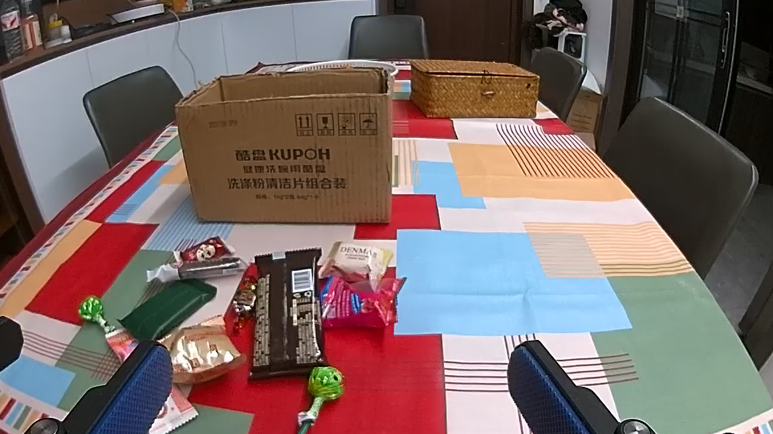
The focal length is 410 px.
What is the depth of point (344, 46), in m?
2.116
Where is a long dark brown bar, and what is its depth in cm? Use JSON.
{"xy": [286, 312], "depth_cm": 31.9}
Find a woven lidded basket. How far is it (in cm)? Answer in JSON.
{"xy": [474, 87], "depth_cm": 74.3}
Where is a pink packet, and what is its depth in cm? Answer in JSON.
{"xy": [358, 299], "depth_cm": 32.0}
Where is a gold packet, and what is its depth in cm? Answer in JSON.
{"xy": [202, 352], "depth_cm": 26.8}
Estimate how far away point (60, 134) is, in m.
1.035
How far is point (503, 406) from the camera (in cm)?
25.1
